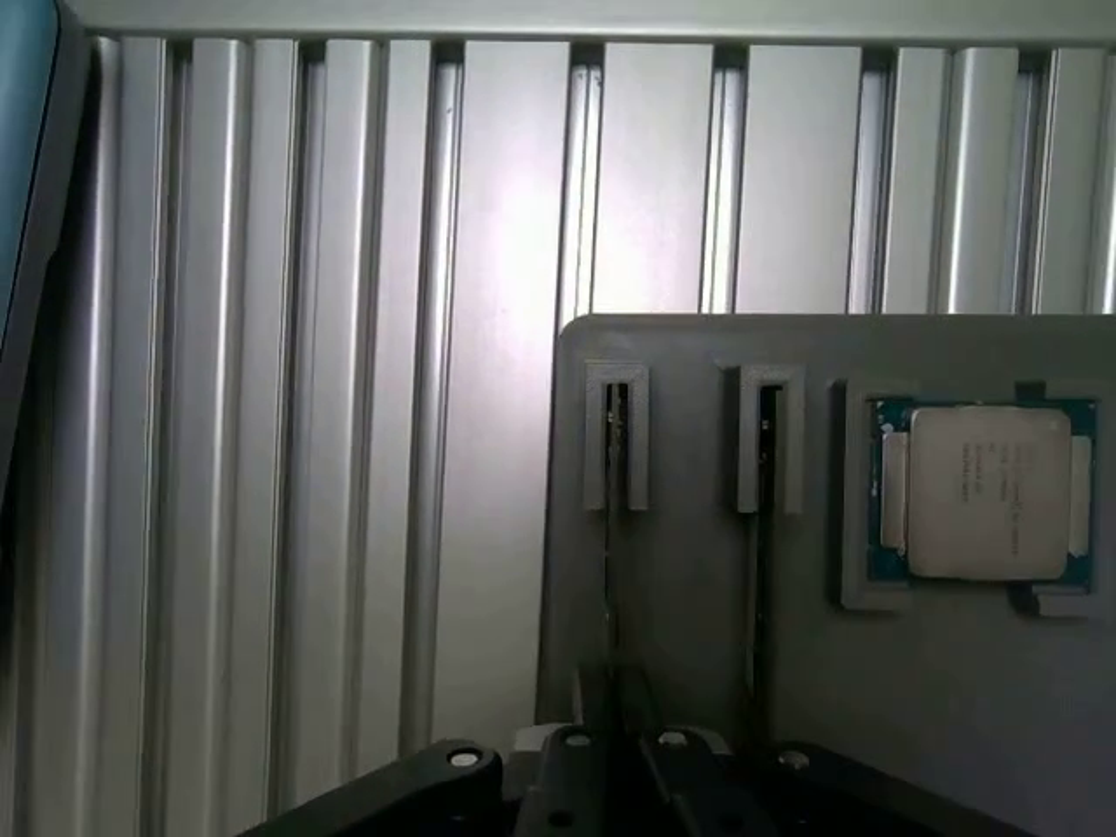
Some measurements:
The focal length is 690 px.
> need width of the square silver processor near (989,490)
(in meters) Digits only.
0.041
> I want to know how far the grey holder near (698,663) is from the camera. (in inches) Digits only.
7.3
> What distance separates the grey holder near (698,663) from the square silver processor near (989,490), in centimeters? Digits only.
8.6
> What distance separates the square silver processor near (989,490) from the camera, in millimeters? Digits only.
169
